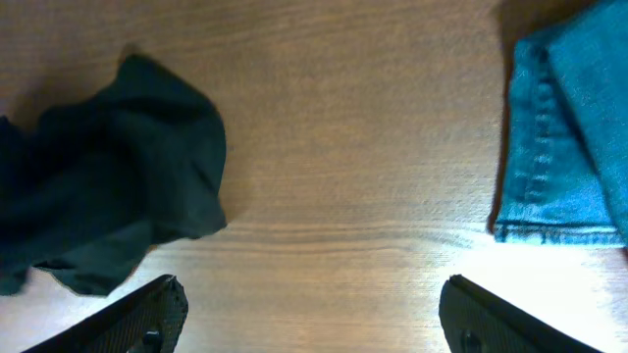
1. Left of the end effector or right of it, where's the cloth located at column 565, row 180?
Looks like right.
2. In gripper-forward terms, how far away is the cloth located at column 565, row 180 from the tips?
About 4.8 inches.
